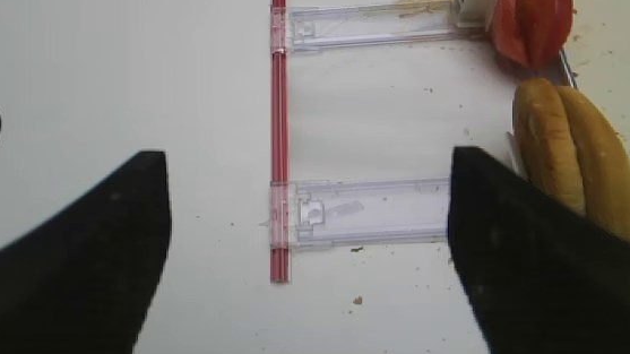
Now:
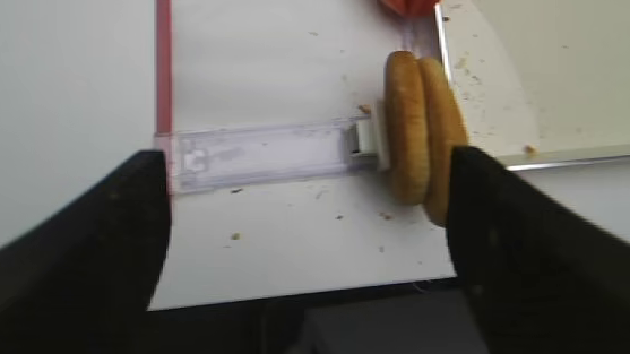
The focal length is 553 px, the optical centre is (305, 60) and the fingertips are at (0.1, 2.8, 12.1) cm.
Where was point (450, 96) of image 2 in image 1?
[595, 109]
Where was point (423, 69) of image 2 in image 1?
[559, 89]
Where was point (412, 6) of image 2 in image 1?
[534, 53]
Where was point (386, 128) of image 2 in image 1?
[522, 161]
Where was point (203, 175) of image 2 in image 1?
[319, 230]
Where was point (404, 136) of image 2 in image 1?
[548, 153]
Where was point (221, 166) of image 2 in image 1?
[338, 222]
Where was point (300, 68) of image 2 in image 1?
[417, 122]
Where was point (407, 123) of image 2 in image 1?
[550, 139]
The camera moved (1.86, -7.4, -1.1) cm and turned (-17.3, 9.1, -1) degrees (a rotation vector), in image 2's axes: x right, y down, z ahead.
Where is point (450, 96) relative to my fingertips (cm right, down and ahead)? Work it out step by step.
Same point in image 1: (595, 109)
Lens distortion: small
With the camera's turn undone = (595, 109) rotated by (17.3, -9.1, 1) degrees = (495, -54)
Shift in y = -54 − 96 = -150 px
Pixels from centre = -54 − 60 = -114 px
Depth = (focal length × move down − pixels from centre × move ahead) ÷ shift = (553 × (-7.4) − (-114) × (-1.1)) ÷ (-150) = (-4092.2 − 125.4) ÷ (-150) = -4217.6 ÷ (-150) = 28.1 cm
Right of the camera = (x − centre x) × depth ÷ focal length = (450 − 305) × 28.1 ÷ 553 = 7.4 cm
Down from the camera = (y − centre y) × depth ÷ focal length = (96 − 60) × 28.1 ÷ 553 = 1.8 cm
From the fingertips = (right, down, depth) − fingertips = (7.4, 1.8, 28.1) − (0.1, 2.8, 12.1) = (7.3, -1.0, 16.0) cm
Between the fingers? no
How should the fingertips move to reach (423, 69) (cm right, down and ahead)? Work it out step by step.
Same point in image 1: (559, 89)
Lens distortion: small
With the camera's turn undone = (559, 89) rotated by (17.3, -9.1, 1) degrees = (465, -74)
Shift in y = -74 − 69 = -143 px
Pixels from centre = -74 − 60 = -134 px
Depth = (focal length × move down − pixels from centre × move ahead) ÷ shift = (553 × (-7.4) − (-134) × (-1.1)) ÷ (-143) = (-4092.2 − 147.4) ÷ (-143) = -4239.6 ÷ (-143) = 29.6 cm
Right of the camera = (x − centre x) × depth ÷ focal length = (423 − 305) × 29.6 ÷ 553 = 6.3 cm
Down from the camera = (y − centre y) × depth ÷ focal length = (69 − 60) × 29.6 ÷ 553 = 0.5 cm
From the fingertips = (right, down, depth) − fingertips = (6.3, 0.5, 29.6) − (0.1, 2.8, 12.1) = (6.2, -2.3, 17.5) cm
Between the fingers? no
